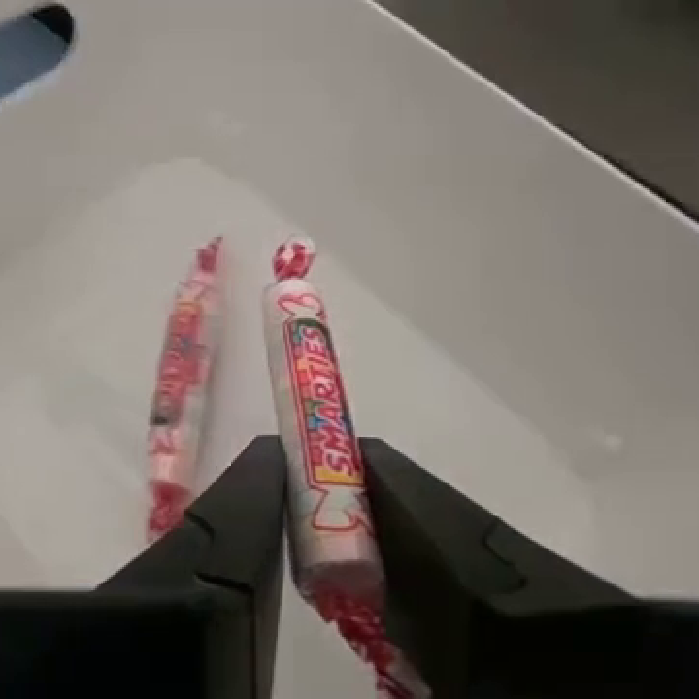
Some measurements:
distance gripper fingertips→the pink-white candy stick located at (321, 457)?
1.6 centimeters
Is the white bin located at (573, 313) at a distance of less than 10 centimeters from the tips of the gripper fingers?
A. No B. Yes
B.
